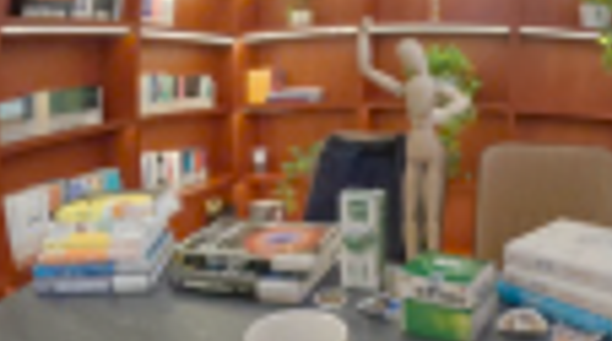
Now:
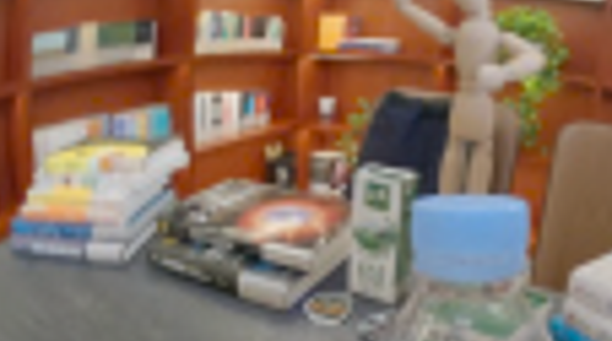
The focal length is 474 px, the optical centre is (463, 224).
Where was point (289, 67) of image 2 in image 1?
[223, 123]
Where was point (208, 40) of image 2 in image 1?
[149, 102]
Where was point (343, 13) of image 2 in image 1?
[269, 67]
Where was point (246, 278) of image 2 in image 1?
[264, 284]
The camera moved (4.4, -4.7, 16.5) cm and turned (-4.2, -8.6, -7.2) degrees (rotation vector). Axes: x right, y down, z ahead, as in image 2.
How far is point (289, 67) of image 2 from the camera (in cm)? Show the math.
Match in image 1: (223, 123)
Lens distortion: too large to triangulate
Depth by eye ≈ 255.7 cm
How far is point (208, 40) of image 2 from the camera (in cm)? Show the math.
Match in image 1: (149, 102)
Lens distortion: too large to triangulate
Depth by eye ≈ 183.0 cm
